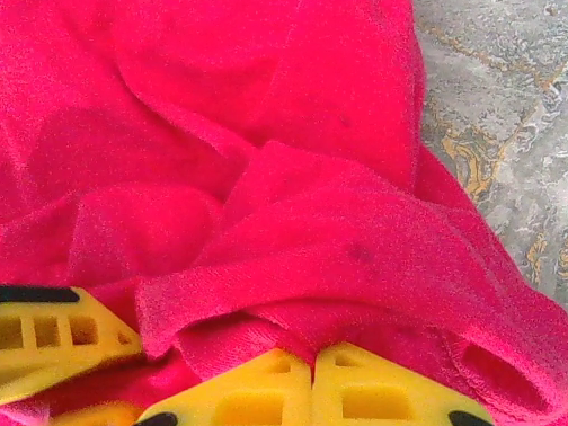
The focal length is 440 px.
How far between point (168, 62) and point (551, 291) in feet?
0.65

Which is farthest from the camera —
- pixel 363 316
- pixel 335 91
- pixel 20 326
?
pixel 335 91

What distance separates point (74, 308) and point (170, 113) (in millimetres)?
96

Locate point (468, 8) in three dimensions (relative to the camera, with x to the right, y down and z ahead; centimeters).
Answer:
(8.3, -9.2, 19.0)

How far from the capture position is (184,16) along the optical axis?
0.697 feet

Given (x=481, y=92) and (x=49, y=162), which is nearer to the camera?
(x=481, y=92)

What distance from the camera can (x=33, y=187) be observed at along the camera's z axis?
0.776 feet

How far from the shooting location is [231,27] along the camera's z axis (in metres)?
0.20

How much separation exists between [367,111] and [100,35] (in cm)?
15.4

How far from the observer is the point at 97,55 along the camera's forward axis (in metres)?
0.23

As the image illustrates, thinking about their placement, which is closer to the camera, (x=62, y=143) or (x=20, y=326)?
(x=20, y=326)

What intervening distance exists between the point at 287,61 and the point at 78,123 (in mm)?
118

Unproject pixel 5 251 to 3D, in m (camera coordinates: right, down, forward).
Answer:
(-0.137, 0.019, 0.223)

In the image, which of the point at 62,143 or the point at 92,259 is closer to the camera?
the point at 92,259

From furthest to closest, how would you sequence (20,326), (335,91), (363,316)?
(335,91) → (20,326) → (363,316)

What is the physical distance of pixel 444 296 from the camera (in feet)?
0.30

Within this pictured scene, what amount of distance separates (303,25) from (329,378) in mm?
150

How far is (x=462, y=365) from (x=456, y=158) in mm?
108

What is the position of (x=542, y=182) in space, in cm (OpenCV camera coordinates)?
(10.7, -1.3, 17.5)

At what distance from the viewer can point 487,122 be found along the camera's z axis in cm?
18.4

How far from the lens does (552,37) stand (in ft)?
0.58

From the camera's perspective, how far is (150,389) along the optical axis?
0.17m

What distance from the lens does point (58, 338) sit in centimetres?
14.9
